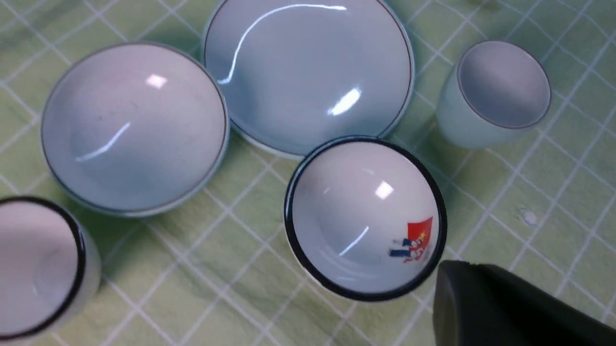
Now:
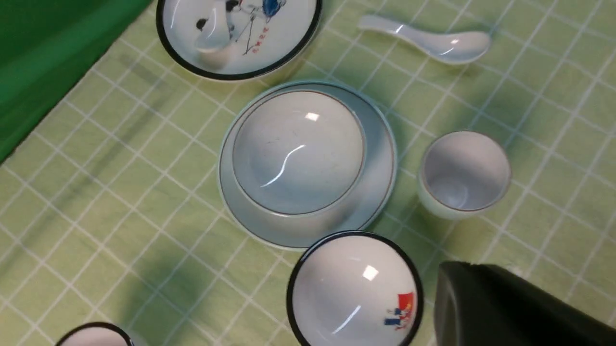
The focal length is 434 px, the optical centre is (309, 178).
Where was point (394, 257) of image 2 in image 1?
[415, 174]
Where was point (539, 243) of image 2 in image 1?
[554, 191]
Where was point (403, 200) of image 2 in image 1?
[414, 125]
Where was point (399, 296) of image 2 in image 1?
[409, 225]
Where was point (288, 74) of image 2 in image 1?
out of view
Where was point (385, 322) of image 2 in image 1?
[390, 253]
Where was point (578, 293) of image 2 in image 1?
[589, 247]
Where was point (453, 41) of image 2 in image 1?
out of view
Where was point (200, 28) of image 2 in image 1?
out of view
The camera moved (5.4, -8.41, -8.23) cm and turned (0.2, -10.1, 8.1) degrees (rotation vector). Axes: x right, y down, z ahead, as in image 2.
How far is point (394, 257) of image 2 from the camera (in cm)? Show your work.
Match in image 1: (415, 174)
Lens distortion: small
Corrected for the turn = (415, 174) rotated by (-0.2, 10.1, -8.1) degrees = (499, 154)
Shift in x = 499 - 394 = 105 px
Pixels from centre = 499 - 309 = 190 px
Depth = (focal length · move right - pixels from centre · move ahead) / shift = (434 · 5.4 - 190 · (-8.23)) / 105 = (2343.6 - (-1563.7)) / 105 = 3907.3 / 105 = 37.2 cm
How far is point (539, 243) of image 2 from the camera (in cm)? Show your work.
Match in image 1: (554, 191)
Lens distortion: small
Corrected for the turn = (554, 191) rotated by (-0.2, 10.1, -8.1) degrees = (666, 149)
Shift in x = 666 - 539 = 127 px
Pixels from centre = 666 - 309 = 357 px
Depth = (focal length · move right - pixels from centre · move ahead) / shift = (434 · 5.4 - 357 · (-8.23)) / 127 = (2343.6 - (-2938.11)) / 127 = 5281.71 / 127 = 41.6 cm
